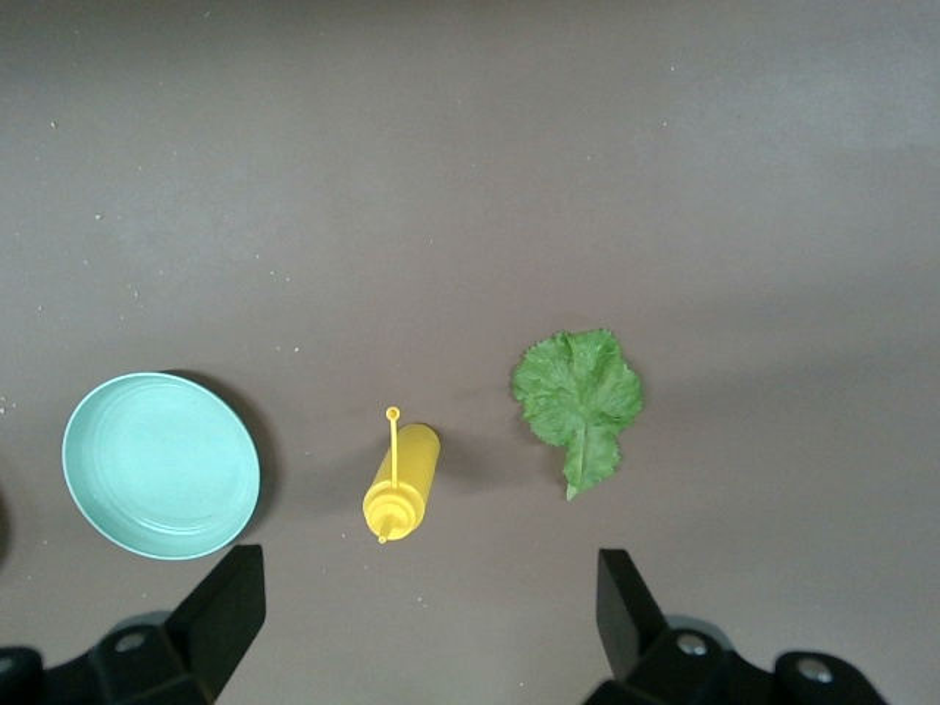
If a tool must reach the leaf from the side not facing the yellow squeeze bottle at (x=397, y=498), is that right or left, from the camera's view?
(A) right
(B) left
A
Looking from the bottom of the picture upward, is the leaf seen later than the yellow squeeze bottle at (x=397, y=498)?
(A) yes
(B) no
A
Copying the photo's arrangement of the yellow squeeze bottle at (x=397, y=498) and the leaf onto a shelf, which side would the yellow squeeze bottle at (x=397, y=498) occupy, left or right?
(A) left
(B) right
A
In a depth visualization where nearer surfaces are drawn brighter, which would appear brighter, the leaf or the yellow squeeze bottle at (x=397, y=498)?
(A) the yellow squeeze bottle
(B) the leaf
A
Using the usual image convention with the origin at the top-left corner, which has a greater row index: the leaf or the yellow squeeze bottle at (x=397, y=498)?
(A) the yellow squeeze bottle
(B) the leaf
A
